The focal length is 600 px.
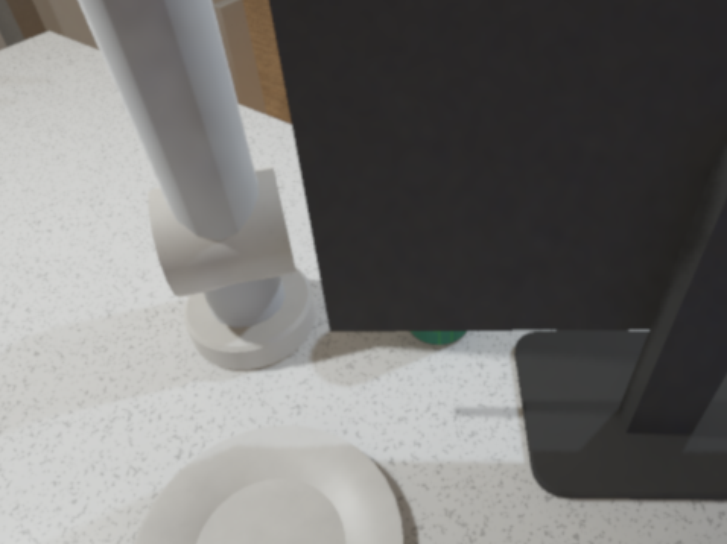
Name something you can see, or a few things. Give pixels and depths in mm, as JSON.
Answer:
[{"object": "monitor", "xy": [592, 163], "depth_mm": 350}]

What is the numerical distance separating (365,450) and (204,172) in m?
0.268

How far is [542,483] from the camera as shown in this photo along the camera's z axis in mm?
478

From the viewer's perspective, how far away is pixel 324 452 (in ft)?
1.677

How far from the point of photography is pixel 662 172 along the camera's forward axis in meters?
0.351

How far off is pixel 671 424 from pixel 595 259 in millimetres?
188

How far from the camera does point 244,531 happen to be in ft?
1.565

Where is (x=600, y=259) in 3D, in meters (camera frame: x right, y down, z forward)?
(0.160, -0.009, 0.402)

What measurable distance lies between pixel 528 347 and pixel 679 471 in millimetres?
164

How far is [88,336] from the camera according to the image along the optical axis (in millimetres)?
646

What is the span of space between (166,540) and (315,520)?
0.377ft

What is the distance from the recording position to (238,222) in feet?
1.646

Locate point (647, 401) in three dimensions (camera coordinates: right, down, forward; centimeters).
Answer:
(22.5, 10.3, 46.8)

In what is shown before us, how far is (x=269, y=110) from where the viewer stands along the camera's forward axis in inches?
107.40

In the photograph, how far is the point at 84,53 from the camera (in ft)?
3.851
